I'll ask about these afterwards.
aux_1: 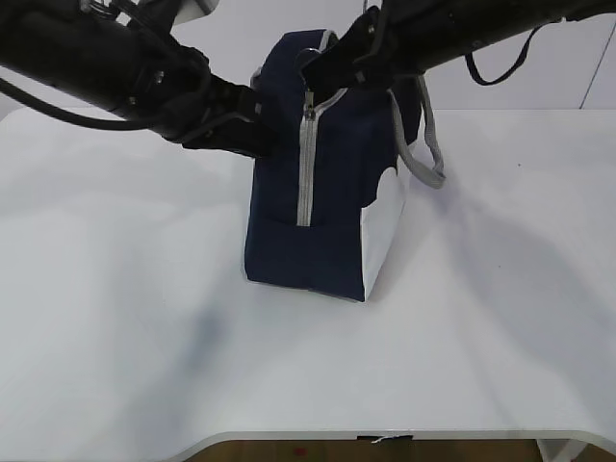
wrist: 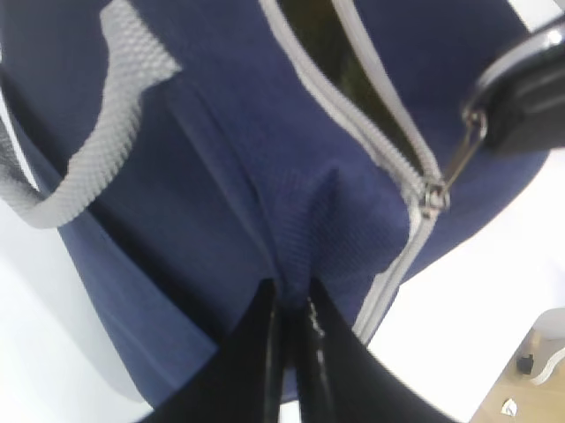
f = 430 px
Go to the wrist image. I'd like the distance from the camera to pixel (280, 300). 0.103 meters
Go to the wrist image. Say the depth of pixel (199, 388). 0.069 meters
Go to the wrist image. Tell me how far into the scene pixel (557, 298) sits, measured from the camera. 0.404 meters
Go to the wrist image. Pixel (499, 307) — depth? 0.374 meters
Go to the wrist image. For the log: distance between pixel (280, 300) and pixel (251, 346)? 0.021 meters
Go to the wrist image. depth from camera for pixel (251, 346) 0.083 meters
